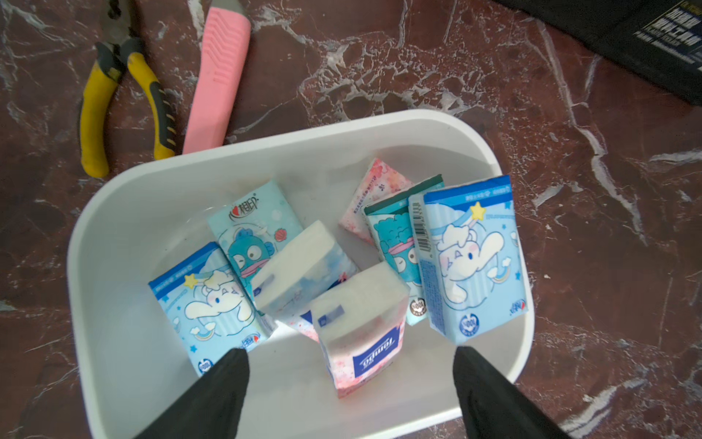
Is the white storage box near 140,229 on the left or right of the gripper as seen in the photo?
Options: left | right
left

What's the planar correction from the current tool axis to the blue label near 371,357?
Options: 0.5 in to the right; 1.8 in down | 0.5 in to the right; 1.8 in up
0.5 in to the right; 1.8 in down

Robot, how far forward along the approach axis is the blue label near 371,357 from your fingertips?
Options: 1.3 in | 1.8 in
1.3 in

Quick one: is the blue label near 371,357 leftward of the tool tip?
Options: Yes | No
No

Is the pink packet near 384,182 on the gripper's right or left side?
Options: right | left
right

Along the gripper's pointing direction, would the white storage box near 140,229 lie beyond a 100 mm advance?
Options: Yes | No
No

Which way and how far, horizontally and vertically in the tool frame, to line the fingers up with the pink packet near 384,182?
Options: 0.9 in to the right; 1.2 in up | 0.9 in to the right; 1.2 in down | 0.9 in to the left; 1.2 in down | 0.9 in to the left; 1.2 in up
0.9 in to the right; 1.2 in up

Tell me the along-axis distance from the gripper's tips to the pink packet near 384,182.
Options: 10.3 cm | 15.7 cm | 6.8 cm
10.3 cm

